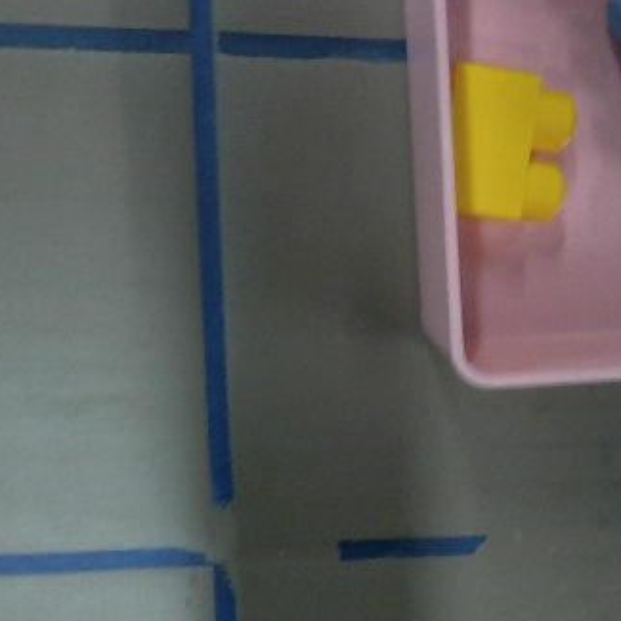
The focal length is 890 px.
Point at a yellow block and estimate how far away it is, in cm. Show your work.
Position in the image: (507, 119)
Endpoints: (514, 71), (514, 220)
Apparent span = 220 - 71 = 149 px
Real span ~ 6.3 cm
Distance = focal length * real span / apparent span = 890 * 6.3 / 149 = 37.6 cm
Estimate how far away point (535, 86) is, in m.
0.390
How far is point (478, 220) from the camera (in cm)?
42.2
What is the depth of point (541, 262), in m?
0.430
